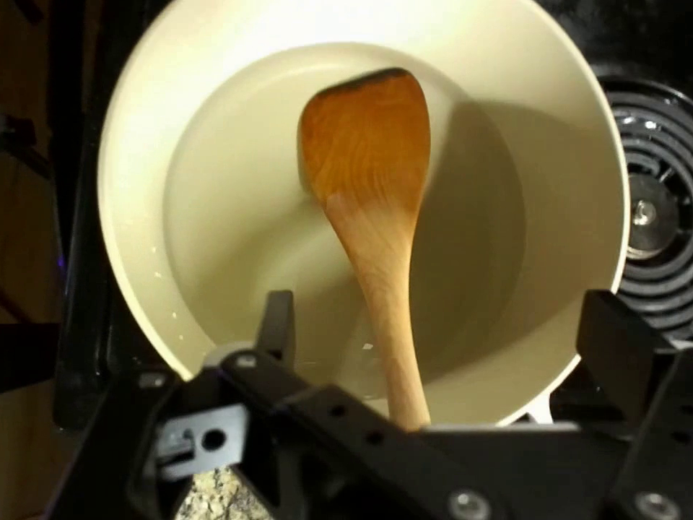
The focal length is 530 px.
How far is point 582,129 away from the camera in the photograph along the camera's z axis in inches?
11.19

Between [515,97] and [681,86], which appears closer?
[515,97]

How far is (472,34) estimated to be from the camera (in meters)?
0.293

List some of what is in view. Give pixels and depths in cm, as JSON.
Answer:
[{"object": "light-brown wooden spoon", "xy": [375, 174], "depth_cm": 30.5}]

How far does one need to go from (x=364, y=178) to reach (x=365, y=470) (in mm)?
240

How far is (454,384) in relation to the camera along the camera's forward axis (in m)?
0.289

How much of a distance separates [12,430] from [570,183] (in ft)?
4.133

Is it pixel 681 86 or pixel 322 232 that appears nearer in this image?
pixel 322 232

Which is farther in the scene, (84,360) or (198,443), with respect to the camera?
(84,360)

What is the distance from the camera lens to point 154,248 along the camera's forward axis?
270 millimetres

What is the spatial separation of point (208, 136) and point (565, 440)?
271mm

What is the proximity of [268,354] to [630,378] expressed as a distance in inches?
3.54

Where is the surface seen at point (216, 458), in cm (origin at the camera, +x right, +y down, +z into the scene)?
(-2.8, 4.3, 11.5)

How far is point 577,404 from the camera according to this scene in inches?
14.33

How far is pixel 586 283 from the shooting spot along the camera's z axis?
277mm

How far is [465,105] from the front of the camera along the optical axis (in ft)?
1.074

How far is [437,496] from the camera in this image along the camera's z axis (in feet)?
0.232

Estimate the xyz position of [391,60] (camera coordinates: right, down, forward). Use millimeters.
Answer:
(27, -122, 323)
